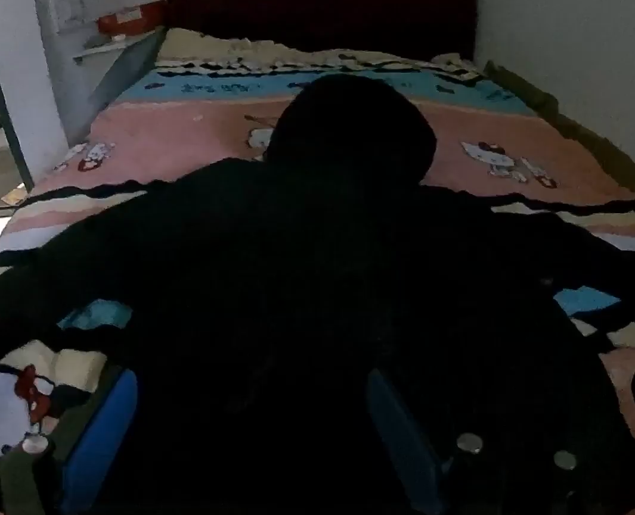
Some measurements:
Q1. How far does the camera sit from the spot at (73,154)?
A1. 72 cm

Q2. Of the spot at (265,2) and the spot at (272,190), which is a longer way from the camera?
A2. the spot at (265,2)

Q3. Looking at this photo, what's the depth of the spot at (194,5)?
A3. 132 cm

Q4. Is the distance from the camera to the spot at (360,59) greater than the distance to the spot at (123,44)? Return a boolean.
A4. true

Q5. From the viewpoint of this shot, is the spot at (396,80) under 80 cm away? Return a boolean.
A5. false

